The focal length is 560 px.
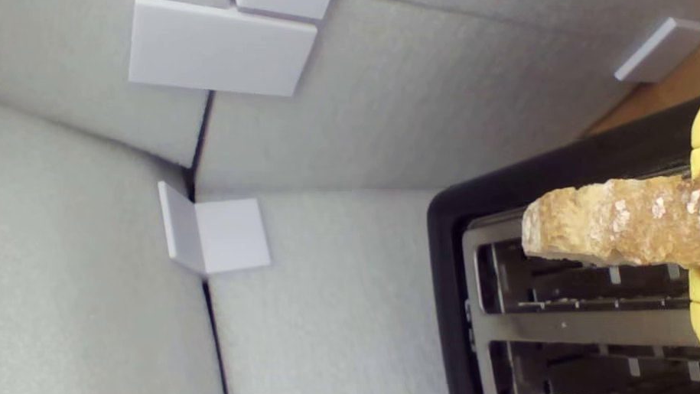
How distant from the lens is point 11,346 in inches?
12.84

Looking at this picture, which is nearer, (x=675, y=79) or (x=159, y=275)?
(x=159, y=275)

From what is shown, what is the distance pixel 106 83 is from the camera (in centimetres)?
45.1

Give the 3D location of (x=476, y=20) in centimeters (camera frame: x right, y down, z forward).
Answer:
(10.8, -15.0, 48.8)

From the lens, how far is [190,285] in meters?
0.509

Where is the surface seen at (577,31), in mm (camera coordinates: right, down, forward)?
(213, -154, 531)

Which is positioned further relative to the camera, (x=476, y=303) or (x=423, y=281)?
(x=423, y=281)

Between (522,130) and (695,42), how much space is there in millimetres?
191

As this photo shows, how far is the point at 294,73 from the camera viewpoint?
1.571ft

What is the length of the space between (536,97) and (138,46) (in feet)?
1.291

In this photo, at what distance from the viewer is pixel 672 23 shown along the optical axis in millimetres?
547

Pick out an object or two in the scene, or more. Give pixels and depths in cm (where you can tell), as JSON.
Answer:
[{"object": "toaster", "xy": [585, 327], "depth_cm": 34.7}, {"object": "bread", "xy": [677, 222]}]

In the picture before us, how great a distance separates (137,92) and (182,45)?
0.064 m

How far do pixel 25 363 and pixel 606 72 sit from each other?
0.573 m

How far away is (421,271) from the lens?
24.50 inches

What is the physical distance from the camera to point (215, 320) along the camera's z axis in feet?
1.715

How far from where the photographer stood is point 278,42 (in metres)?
0.449

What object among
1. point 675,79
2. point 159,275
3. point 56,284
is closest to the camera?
point 56,284
